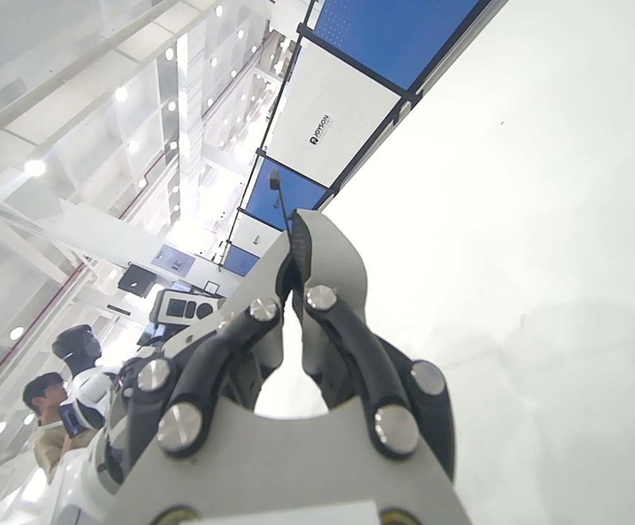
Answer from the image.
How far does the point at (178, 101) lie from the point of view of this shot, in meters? 6.964 m.
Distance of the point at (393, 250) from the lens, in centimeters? 32.3 cm.
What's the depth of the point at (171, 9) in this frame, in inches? 229.6 in.
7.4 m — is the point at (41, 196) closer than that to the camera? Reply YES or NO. YES.
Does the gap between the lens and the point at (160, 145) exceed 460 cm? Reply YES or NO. YES.
